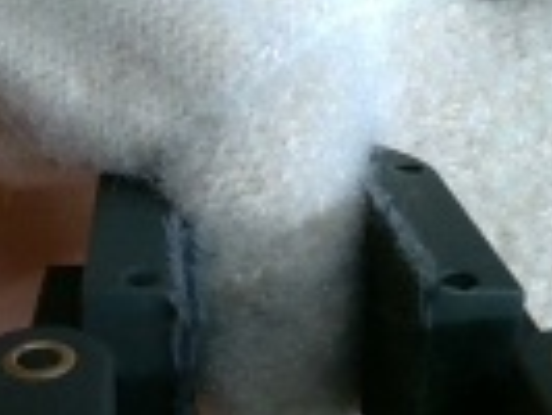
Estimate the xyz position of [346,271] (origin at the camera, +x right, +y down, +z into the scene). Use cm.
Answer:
(0.7, 0.6, 9.3)

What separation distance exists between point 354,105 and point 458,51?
2.4 cm

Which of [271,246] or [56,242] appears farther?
[56,242]

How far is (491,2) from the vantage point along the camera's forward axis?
11.3 cm

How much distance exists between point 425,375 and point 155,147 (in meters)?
0.035

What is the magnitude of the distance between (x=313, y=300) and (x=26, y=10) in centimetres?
4.3

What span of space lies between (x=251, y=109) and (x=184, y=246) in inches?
0.60

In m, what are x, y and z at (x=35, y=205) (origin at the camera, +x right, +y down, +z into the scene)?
(-0.049, 0.000, 0.180)

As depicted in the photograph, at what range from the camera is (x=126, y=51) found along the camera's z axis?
0.092m

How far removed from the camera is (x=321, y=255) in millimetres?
92

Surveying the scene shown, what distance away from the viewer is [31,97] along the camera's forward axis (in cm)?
9.3

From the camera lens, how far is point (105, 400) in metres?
0.065

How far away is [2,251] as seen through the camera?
174 millimetres

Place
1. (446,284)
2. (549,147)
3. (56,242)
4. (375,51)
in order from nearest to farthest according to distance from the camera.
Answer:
1. (446,284)
2. (375,51)
3. (549,147)
4. (56,242)

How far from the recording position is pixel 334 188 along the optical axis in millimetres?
92

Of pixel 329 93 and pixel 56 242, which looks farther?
pixel 56 242

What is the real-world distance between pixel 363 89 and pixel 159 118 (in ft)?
0.074

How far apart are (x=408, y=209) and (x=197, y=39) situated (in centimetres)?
2.7

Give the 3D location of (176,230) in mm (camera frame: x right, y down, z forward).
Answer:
(-10, 2, 88)

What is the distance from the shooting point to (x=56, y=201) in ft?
0.597

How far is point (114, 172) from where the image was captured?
0.094 metres

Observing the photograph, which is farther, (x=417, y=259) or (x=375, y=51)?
(x=375, y=51)

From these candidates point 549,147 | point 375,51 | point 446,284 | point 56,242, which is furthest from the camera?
point 56,242
